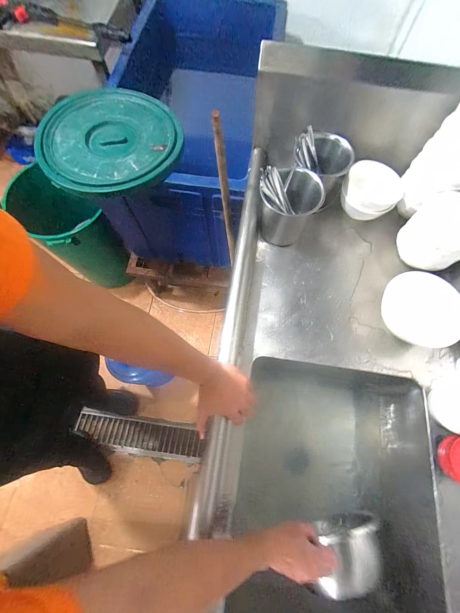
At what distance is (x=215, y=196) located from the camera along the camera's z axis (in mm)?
769

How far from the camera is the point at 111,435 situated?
1262 millimetres

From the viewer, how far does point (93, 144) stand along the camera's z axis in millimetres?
786

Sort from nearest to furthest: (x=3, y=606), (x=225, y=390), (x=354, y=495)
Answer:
(x=3, y=606)
(x=225, y=390)
(x=354, y=495)

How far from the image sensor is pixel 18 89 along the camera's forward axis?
5.525 ft

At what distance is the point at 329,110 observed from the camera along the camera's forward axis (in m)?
0.62

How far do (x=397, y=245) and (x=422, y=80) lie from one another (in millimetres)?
335

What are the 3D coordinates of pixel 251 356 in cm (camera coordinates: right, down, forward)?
(5.1, 12.3, 54.7)

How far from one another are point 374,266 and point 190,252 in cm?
75.3

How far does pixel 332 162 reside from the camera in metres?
0.67

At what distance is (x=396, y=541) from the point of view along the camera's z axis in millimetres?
478

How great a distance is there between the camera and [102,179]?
73.2 centimetres

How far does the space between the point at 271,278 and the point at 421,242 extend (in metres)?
0.37

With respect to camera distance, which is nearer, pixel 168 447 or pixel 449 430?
pixel 449 430

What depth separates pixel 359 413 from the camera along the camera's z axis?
26.02 inches

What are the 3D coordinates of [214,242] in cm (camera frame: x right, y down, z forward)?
(-5.9, -25.3, 100.0)

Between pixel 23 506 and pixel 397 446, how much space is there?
4.958ft

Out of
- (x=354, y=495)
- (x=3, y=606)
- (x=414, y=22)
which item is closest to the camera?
(x=3, y=606)

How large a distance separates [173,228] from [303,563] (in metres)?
1.03

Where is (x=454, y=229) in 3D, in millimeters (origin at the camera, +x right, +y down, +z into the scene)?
(507, -168, 537)

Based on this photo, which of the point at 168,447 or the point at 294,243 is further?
the point at 168,447

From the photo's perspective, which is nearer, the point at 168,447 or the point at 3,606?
the point at 3,606

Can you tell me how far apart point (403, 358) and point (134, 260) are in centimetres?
113.1
